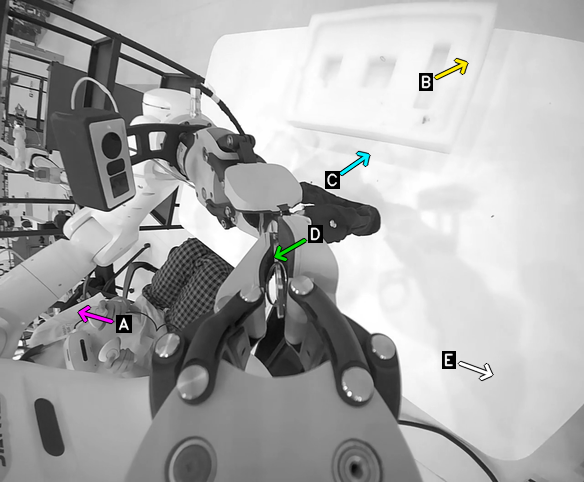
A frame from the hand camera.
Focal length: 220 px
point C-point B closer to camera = Point B.
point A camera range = 79.1 centimetres.
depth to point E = 30.5 centimetres.
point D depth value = 11.7 centimetres.
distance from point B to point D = 39.9 centimetres.
